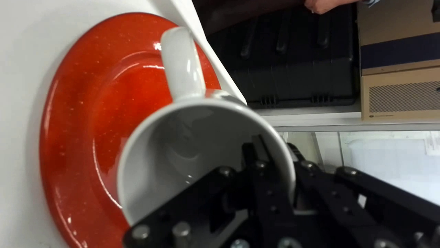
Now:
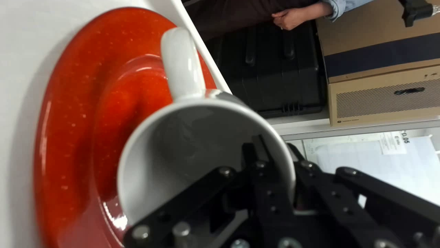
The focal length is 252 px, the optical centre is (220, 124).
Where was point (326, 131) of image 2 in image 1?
[357, 124]
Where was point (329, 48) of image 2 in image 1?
[368, 37]
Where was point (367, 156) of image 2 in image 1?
[407, 155]
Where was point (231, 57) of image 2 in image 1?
[262, 43]
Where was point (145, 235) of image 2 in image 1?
on the gripper
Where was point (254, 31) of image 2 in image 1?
[289, 17]
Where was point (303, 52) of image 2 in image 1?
[338, 41]
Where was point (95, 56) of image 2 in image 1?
[93, 57]
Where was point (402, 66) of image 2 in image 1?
out of view
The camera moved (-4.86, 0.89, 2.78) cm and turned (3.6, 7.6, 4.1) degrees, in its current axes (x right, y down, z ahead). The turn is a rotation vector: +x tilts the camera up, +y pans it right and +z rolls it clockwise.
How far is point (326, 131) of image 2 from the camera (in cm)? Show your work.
In image 1: (357, 124)
Lens distortion: small
Without the rotation = (357, 124) rotated by (-3.6, -7.6, -4.1) degrees = (317, 131)
Parallax in x = 317 - 326 = -9 px, too small to triangulate
Depth: about 158.8 cm
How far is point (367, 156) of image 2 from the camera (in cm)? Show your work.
In image 1: (407, 155)
Lens distortion: small
Without the rotation = (407, 155) rotated by (-3.6, -7.6, -4.1) degrees = (363, 157)
Parallax in x = 363 - 367 = -4 px, too small to triangulate
Depth: about 372.5 cm
